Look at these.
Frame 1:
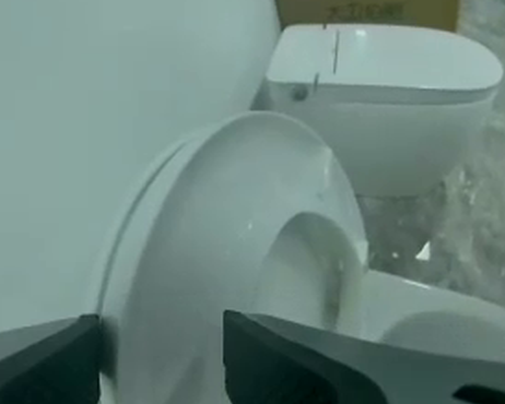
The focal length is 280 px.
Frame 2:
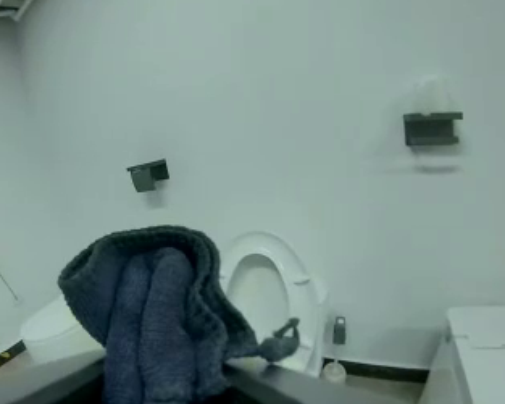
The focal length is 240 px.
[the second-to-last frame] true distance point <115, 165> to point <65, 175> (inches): 4
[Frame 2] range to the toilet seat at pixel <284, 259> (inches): 28
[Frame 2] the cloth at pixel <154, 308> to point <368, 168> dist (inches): 37
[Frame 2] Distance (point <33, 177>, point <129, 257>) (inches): 77
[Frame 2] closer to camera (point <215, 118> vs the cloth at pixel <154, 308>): cloth at pixel <154, 308>
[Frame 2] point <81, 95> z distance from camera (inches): 45
